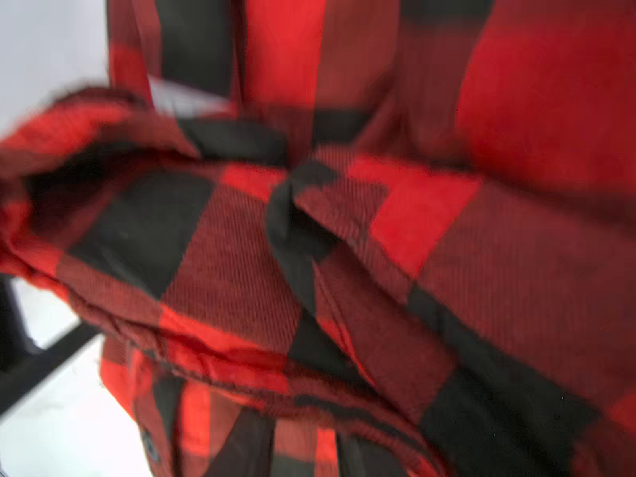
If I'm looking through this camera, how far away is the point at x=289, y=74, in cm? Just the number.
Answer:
9.8
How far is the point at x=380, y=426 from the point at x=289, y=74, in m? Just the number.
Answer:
0.109
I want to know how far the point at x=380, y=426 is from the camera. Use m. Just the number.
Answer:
0.069
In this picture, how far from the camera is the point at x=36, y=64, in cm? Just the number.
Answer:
19.6
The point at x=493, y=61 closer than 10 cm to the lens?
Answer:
yes
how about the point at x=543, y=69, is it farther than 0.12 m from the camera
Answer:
no
